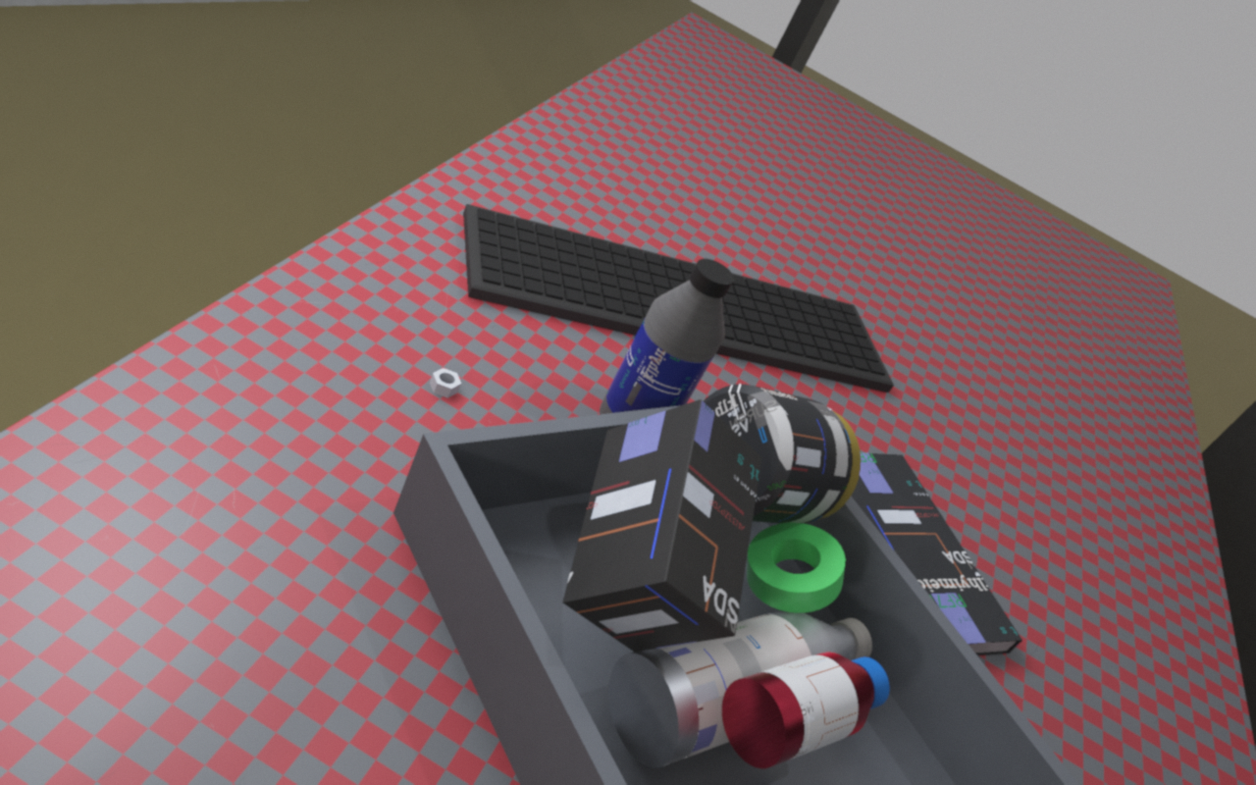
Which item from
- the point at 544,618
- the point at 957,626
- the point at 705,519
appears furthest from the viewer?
the point at 957,626

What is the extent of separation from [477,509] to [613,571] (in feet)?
0.318

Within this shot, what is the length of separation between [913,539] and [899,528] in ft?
0.045

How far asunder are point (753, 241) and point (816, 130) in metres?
0.427

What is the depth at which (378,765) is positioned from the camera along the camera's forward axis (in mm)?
550

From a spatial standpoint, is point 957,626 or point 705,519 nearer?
point 705,519

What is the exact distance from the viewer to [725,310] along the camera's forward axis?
1010mm

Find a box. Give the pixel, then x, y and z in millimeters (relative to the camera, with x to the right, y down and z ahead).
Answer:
(666, 531), at (21, 74, 552)

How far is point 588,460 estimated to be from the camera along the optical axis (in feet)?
2.396

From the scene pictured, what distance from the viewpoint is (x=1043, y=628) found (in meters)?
0.859

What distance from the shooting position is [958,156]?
184.33 inches

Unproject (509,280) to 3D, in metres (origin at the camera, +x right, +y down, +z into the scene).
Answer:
(-0.102, -0.097, 0.899)

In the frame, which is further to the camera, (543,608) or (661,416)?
(543,608)

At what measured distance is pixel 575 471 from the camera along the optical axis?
73.2cm

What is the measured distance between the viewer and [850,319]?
109.0 centimetres

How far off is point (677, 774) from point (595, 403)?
12.71 inches

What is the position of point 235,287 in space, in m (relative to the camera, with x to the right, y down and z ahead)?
(-0.819, -0.220, 2.168)

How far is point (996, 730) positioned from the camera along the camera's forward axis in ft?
2.179
